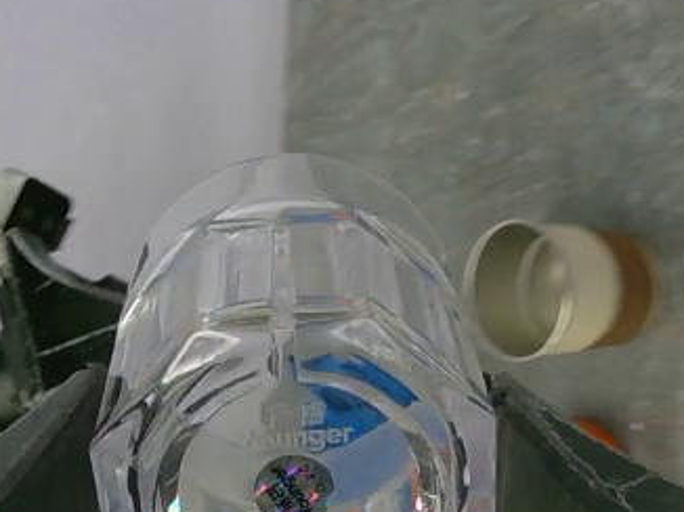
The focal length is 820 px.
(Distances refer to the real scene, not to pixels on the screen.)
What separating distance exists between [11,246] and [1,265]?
0.021 meters

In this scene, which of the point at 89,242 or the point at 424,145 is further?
the point at 89,242

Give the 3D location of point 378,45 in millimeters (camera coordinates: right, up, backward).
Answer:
(30, 177, -703)

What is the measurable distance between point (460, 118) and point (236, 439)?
1.691ft

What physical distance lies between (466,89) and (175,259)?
0.489 meters

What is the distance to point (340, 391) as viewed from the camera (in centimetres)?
12.5

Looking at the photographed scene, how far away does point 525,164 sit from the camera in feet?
1.835

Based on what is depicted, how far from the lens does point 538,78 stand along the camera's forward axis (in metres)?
0.550

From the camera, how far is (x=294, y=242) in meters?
0.144

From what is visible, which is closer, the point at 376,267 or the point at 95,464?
the point at 95,464

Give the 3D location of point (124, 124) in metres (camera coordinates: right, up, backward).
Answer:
(-0.222, 0.133, -0.837)

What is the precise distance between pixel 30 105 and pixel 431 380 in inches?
29.41

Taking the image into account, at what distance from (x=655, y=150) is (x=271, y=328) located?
403 millimetres

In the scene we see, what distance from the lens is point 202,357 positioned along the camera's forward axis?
0.124 m

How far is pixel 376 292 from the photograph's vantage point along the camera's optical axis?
0.136m

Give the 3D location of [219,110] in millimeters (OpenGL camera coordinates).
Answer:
(-133, 156, -891)

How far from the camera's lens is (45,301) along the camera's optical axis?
405 mm

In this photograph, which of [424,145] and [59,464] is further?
[424,145]

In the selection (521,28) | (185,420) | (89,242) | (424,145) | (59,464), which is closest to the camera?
(59,464)

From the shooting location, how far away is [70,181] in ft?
2.668

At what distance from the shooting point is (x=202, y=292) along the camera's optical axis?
13.7 centimetres

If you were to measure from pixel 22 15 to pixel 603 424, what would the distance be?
62.9 centimetres

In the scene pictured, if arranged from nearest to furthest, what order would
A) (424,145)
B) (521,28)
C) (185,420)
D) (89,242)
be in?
(185,420), (521,28), (424,145), (89,242)
